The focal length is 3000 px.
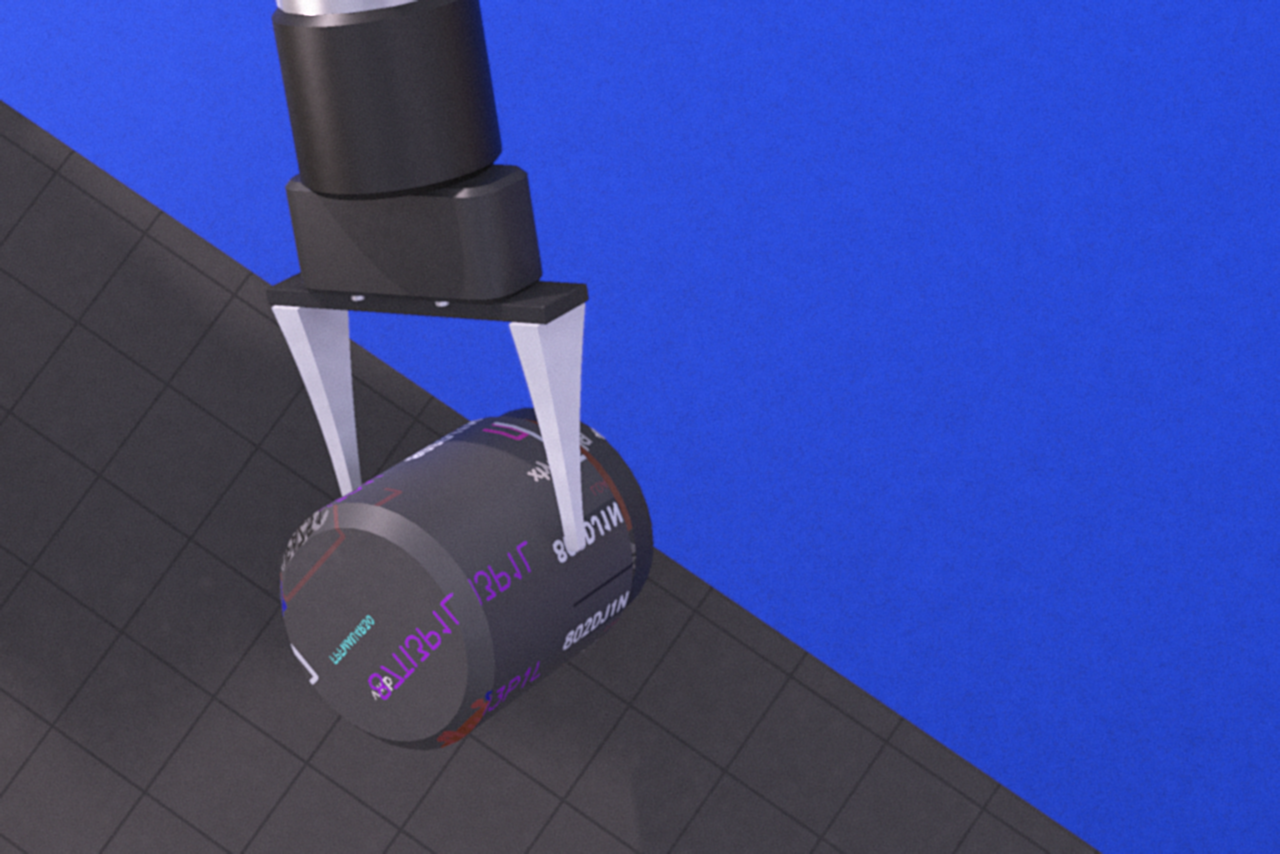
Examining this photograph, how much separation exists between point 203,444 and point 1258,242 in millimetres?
975

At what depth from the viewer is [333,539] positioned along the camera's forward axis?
37.20 inches

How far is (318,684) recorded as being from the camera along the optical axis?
972 millimetres

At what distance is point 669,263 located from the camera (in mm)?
1908

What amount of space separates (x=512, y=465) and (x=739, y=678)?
0.542 ft

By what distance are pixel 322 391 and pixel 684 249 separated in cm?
93.6

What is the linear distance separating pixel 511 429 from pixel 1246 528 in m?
0.974

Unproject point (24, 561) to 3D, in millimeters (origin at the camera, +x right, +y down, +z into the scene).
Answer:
(-226, 49, 1105)

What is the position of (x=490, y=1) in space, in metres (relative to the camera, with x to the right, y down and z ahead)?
(-0.097, -0.276, 1.947)

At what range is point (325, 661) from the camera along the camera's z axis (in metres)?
0.967

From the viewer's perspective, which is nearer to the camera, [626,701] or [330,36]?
[330,36]

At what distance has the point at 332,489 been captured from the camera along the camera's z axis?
1.110 m

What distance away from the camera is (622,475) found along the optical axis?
0.999 meters

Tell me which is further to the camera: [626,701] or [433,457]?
[626,701]

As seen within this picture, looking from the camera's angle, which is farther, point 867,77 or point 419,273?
point 867,77

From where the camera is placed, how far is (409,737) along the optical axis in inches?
37.70

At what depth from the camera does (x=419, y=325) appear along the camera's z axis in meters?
1.901
